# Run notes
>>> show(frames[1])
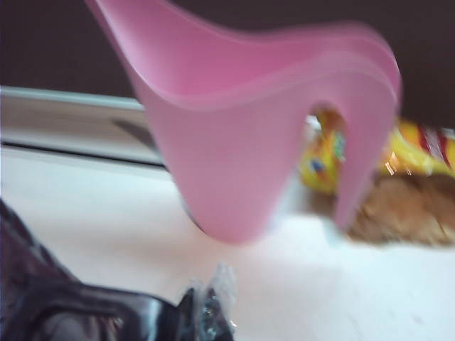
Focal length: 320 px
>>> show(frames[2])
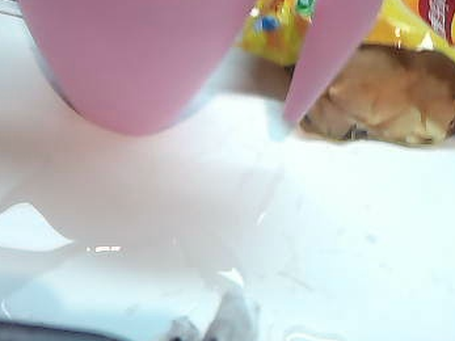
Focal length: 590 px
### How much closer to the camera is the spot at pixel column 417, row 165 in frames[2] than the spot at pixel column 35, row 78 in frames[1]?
4.8 in

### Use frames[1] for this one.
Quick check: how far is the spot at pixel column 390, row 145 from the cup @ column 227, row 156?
about 8.1 in

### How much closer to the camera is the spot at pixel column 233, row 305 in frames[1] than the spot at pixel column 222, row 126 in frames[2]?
5.0 in

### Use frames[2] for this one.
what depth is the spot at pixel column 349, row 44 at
about 12.0 in

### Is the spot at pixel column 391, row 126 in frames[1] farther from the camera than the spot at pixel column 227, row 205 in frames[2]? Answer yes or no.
no

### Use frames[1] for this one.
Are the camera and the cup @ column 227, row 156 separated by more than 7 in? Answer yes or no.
yes

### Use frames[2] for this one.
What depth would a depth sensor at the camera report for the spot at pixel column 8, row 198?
about 15.0 in

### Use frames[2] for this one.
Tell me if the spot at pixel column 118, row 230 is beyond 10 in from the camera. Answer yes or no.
yes

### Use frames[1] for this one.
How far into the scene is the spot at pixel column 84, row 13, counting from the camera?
about 18.1 in

